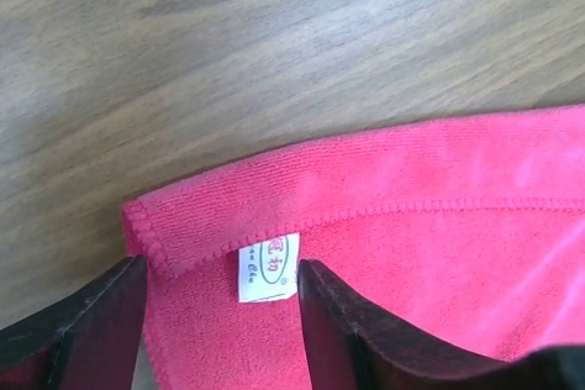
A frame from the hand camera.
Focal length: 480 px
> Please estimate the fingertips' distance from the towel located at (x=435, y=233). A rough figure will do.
The towel located at (x=435, y=233) is 10 centimeters away.
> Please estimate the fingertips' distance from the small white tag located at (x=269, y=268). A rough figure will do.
The small white tag located at (x=269, y=268) is 4 centimeters away.
